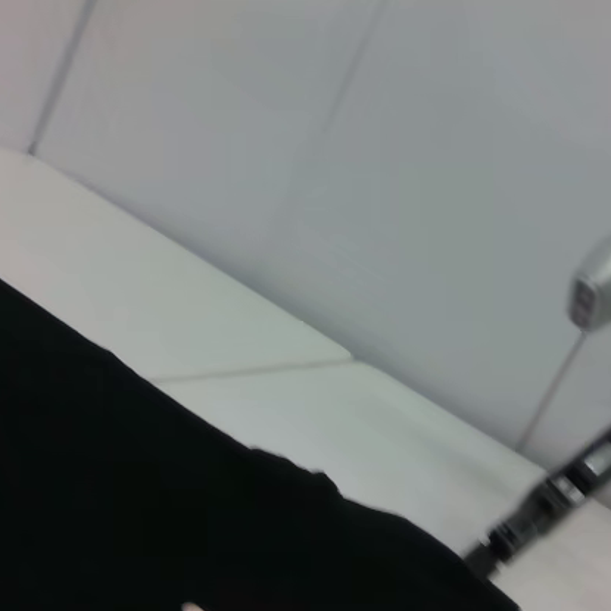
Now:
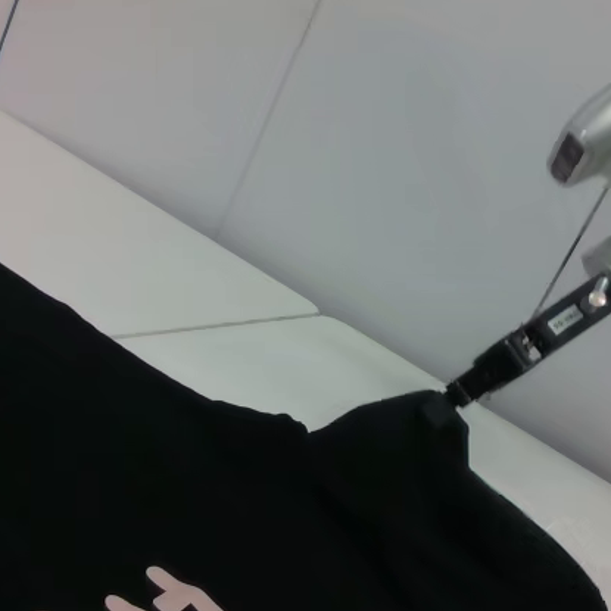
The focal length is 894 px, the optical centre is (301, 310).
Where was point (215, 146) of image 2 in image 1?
[253, 198]
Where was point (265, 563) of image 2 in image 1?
[298, 604]
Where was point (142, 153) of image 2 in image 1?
[182, 205]
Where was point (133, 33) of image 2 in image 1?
[176, 91]
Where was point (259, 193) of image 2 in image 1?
[295, 244]
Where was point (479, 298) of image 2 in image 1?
[511, 348]
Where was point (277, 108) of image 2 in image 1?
[313, 162]
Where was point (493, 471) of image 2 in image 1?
hidden
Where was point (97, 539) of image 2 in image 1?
[136, 576]
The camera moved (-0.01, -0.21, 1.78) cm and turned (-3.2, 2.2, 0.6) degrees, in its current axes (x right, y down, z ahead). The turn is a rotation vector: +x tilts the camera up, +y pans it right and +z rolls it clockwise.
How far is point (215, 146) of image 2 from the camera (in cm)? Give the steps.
Same point in image 1: (253, 198)
Lens distortion: small
Corrected for the turn = (253, 198) rotated by (3.2, -2.2, -0.6) degrees = (216, 147)
Disparity in x = 216 - 215 = 1 px, too small to triangulate
Depth by eye ≈ 101.8 cm
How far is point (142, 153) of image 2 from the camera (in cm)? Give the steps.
Same point in image 1: (182, 205)
Lens distortion: small
Corrected for the turn = (182, 205) rotated by (3.2, -2.2, -0.6) degrees = (144, 155)
Disparity in x = 144 - 142 = 2 px, too small to triangulate
Depth by eye ≈ 106.0 cm
